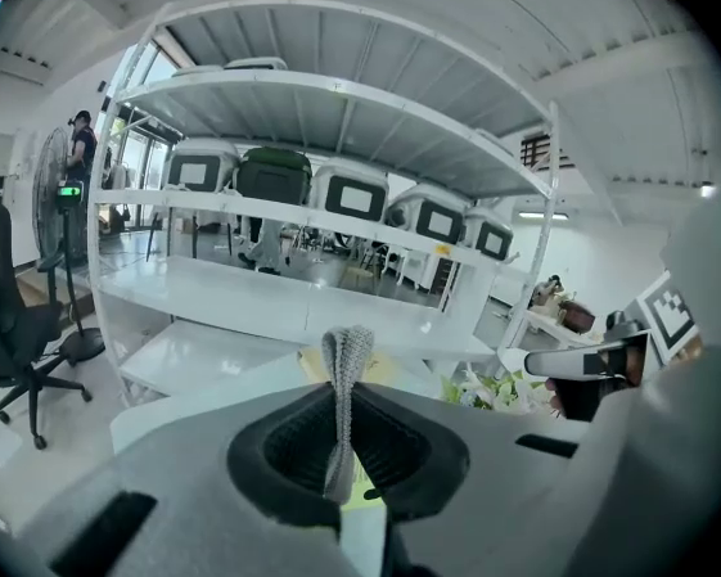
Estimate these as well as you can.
<question>Depth-wise, pixel (x=346, y=217) or pixel (x=432, y=225): which comes first?</question>
<answer>Pixel (x=346, y=217)</answer>
<question>how far away is pixel (x=503, y=318) from the camera in this shot
(Unit: m)</question>
<answer>3.492 meters</answer>
<question>Looking at this photo, what's the depth of pixel (x=449, y=296)? (Unit: m)</question>
<answer>1.396 meters</answer>
<question>Can you measure pixel (x=432, y=225) to pixel (x=449, y=296)? (Unit: m)</question>
<answer>0.778 meters</answer>
<question>How far does pixel (x=467, y=292) sit from pixel (x=366, y=195)? (Unit: m)</question>
<answer>0.987 meters</answer>
<question>Quick one: pixel (x=467, y=292) or pixel (x=366, y=195), which is farther out from the camera?</question>
<answer>Pixel (x=467, y=292)</answer>
<question>What distance is pixel (x=260, y=391) from the camera at? (Unit: m)</question>
<answer>0.329 meters</answer>
